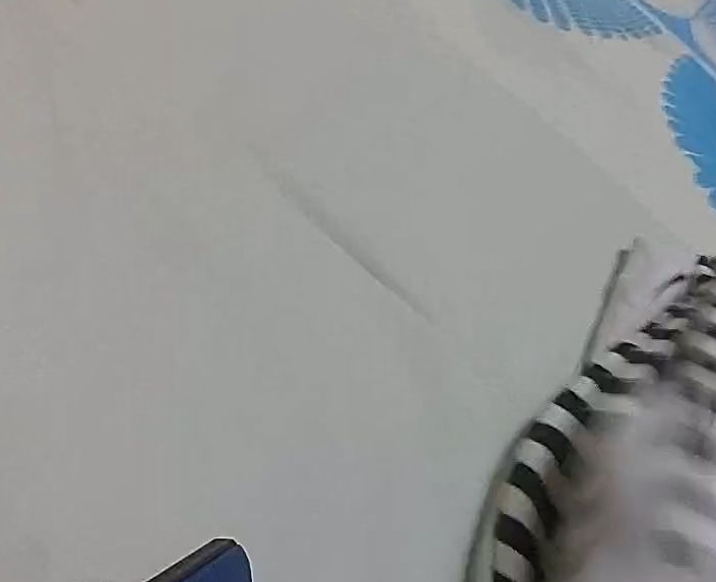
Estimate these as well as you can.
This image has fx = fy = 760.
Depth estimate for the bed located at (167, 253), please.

25.5 cm

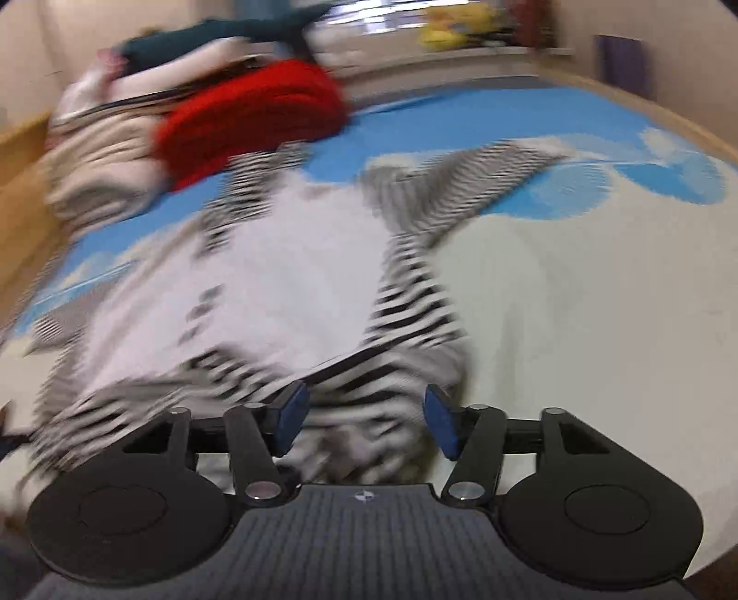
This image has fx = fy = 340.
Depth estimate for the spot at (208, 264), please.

45.1 cm

